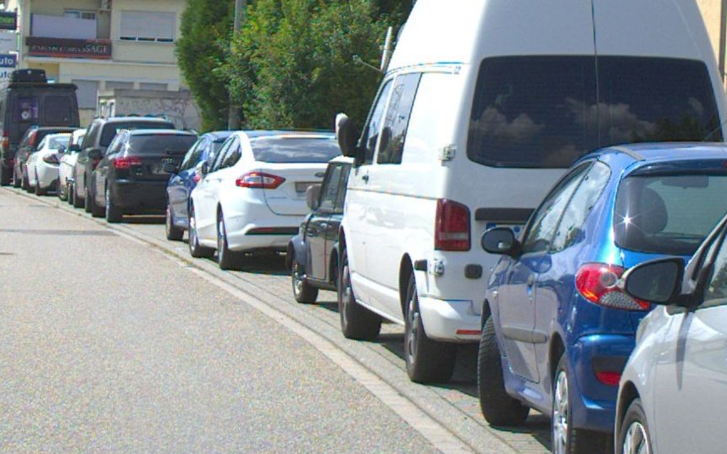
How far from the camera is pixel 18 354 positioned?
60.2 ft

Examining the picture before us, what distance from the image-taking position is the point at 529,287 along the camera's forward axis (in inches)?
548

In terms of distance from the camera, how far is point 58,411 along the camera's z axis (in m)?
15.0

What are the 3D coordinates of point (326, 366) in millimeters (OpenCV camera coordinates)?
(-231, 861, 18111)

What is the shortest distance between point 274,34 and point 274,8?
130cm

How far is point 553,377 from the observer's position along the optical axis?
13347 millimetres

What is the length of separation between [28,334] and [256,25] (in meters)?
59.0

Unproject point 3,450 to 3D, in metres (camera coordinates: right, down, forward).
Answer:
(-1.65, 1.02, 13.27)

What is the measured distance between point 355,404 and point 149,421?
152cm

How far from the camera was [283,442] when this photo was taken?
45.2ft

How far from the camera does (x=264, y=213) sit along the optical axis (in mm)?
29603

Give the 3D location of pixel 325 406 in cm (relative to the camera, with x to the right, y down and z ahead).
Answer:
(-20, 95, 1552)

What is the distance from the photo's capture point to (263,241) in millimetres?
29634

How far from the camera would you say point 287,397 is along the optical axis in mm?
15920

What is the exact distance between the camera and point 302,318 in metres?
22.3
